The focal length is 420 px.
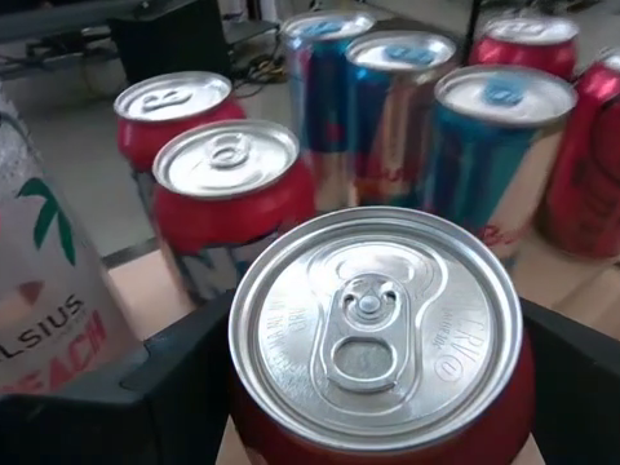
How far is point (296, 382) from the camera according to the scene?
7.0 cm

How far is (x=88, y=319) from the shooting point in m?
0.15

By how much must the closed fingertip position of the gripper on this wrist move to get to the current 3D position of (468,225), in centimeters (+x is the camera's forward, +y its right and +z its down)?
(6.8, 5.2, -2.3)

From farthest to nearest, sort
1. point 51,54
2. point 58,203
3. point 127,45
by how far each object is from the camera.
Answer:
point 51,54 > point 127,45 > point 58,203

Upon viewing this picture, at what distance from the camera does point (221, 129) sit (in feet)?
0.59

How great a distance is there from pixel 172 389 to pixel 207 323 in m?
0.02

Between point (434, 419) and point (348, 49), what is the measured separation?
0.611ft

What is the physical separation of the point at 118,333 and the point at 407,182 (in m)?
0.15

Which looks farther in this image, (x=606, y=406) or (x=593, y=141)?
(x=593, y=141)

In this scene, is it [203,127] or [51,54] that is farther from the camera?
[51,54]

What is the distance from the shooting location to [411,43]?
8.23 inches

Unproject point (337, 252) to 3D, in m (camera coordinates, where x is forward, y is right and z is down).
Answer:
(0.091, 0.006, 0.004)

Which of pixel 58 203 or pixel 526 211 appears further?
pixel 526 211

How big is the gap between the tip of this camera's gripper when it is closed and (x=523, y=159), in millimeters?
92

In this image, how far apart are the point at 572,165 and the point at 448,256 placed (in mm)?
204

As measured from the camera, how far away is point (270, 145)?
0.17 meters

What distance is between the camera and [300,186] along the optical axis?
6.27 inches

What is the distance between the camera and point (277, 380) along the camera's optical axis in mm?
71

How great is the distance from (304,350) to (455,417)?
0.03 m

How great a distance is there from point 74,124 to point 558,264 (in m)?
2.67

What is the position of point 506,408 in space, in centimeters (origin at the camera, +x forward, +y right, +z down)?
(6.7, 3.3, 2.9)

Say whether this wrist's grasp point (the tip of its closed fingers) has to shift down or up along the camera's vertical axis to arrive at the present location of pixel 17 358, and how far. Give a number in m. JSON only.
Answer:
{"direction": "down", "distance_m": 0.019}

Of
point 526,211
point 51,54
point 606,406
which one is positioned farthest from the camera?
point 51,54

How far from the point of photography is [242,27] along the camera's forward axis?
305.0cm

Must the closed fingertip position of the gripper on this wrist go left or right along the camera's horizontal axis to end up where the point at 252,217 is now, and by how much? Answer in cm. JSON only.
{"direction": "left", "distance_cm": 3.6}

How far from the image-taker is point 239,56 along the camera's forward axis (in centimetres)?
298.4

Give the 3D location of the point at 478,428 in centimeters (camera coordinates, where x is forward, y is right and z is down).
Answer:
(6.5, 2.7, 3.1)
